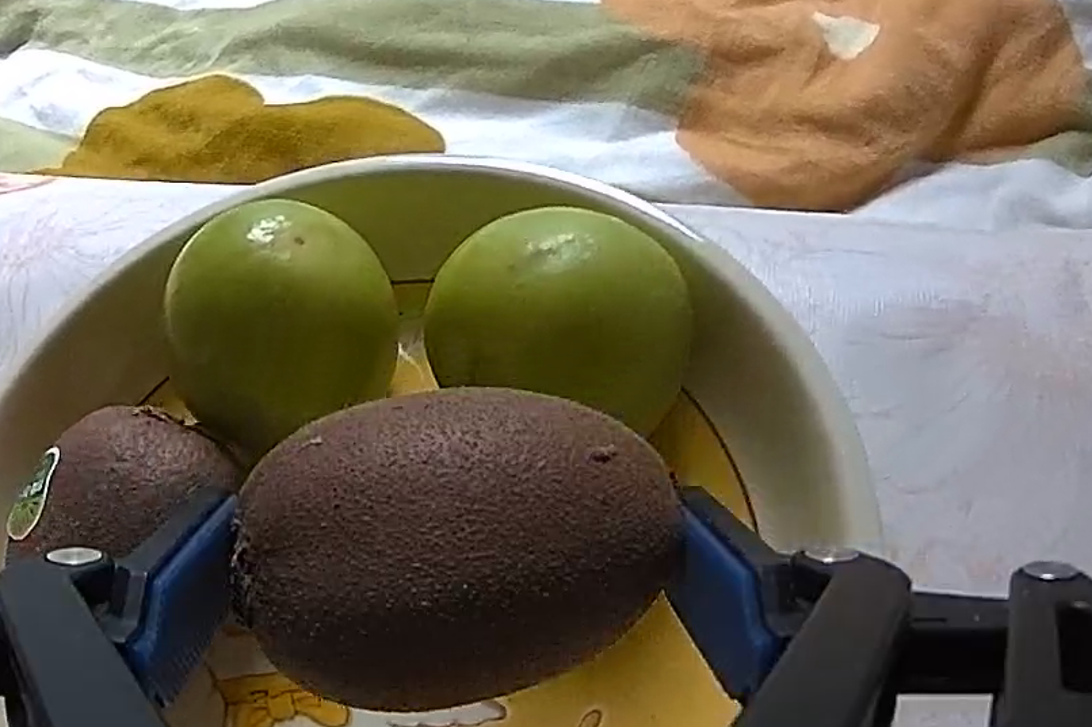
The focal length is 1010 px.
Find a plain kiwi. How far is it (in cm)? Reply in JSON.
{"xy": [432, 550], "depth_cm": 11.6}
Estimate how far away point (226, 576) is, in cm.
12.3
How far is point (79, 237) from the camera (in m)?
0.308
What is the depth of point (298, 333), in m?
0.205
